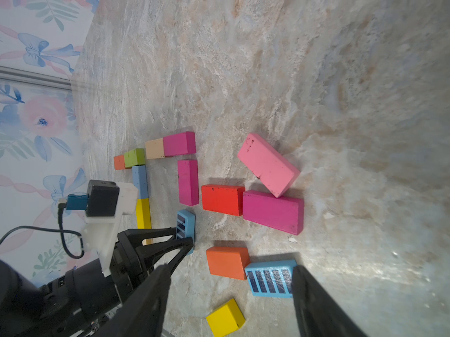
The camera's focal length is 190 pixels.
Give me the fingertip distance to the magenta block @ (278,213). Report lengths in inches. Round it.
about 4in
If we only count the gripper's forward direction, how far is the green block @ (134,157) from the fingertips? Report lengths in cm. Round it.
about 27cm
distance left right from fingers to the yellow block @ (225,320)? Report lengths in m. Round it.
left 0.01m
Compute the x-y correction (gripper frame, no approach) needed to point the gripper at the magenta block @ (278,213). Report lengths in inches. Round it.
right 2in, down 1in
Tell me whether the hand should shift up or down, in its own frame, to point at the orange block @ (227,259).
down
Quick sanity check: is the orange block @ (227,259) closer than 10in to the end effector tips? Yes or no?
yes
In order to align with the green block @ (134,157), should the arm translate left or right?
left
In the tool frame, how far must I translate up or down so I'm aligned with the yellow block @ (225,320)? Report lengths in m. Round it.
down 0.18m
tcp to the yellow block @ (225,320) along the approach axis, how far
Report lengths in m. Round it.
about 0.07m
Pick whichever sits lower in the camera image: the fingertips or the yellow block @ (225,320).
the yellow block @ (225,320)
